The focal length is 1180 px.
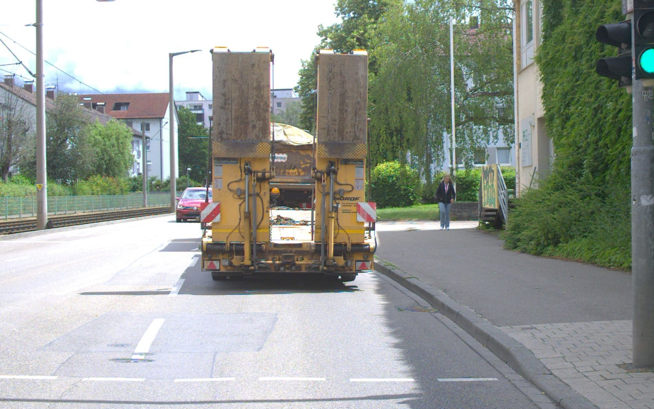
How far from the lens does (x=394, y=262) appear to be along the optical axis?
76.5ft

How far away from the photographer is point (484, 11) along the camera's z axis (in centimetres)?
4939

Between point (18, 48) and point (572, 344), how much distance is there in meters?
33.2

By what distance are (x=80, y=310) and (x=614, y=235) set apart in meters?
9.53

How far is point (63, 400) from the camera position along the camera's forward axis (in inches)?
346

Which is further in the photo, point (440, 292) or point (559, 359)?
point (440, 292)

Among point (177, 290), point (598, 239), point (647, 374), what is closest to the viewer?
point (647, 374)

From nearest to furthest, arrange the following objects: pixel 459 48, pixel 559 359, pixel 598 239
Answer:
pixel 559 359
pixel 598 239
pixel 459 48

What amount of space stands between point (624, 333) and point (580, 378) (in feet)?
7.11

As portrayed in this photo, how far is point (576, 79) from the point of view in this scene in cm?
2601

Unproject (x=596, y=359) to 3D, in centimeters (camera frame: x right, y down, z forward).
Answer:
(229, 130, 1006)

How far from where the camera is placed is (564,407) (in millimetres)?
8422

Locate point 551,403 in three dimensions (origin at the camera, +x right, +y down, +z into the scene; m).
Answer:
(1.65, 1.45, 8.68)

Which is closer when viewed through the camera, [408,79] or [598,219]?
[598,219]

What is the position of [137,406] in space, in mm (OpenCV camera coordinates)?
(-1355, 1430, 8455)

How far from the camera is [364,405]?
862cm

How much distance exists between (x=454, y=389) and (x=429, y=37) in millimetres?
41074

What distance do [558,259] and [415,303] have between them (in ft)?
20.1

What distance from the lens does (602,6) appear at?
24.2 metres

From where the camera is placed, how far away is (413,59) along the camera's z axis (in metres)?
48.9

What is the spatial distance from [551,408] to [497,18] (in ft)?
145

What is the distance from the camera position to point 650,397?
8.45 metres

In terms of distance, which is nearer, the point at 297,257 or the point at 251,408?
the point at 251,408
